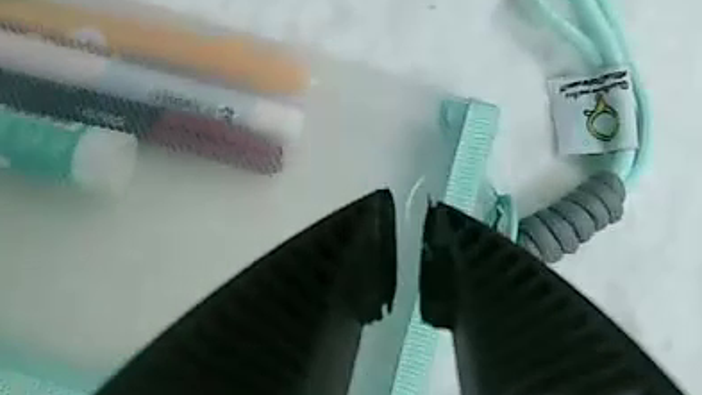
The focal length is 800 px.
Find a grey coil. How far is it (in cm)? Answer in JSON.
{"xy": [554, 233], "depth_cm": 25.2}
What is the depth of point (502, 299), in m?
0.11
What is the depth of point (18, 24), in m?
0.26
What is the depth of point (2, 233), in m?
0.25
